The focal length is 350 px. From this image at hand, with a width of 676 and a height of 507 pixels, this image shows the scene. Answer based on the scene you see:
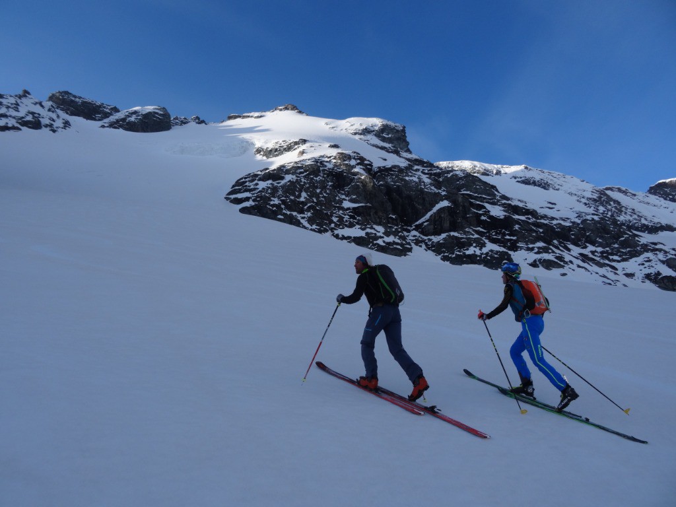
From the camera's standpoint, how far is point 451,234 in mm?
60688

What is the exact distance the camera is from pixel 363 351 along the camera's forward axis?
5.20m

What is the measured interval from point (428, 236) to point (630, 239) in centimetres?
5167

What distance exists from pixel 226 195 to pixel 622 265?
75.8m

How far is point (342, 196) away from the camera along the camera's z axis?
59.6 m

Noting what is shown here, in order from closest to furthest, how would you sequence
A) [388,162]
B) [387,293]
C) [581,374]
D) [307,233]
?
[387,293] < [581,374] < [307,233] < [388,162]

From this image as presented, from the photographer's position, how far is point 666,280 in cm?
6425

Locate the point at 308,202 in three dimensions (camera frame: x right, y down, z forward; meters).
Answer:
(-4.57, -7.96, 55.16)

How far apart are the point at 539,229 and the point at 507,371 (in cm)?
7221

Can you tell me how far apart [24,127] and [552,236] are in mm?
100509

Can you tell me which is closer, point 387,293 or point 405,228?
point 387,293

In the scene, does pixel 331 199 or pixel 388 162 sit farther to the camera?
pixel 388 162

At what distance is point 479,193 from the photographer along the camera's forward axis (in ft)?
254

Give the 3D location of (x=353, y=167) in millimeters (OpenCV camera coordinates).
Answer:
(2844, -15791, 65000)

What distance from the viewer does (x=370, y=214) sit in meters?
58.7

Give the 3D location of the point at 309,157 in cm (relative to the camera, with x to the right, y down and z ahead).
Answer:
(-538, -1840, 6794)

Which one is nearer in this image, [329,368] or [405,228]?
[329,368]

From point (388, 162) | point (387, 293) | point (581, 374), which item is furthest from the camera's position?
point (388, 162)

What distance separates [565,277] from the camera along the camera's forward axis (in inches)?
2181

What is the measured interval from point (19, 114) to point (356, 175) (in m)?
64.0

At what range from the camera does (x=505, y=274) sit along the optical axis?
19.5ft

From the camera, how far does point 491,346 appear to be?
8.27 meters

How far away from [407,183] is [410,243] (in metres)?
15.1
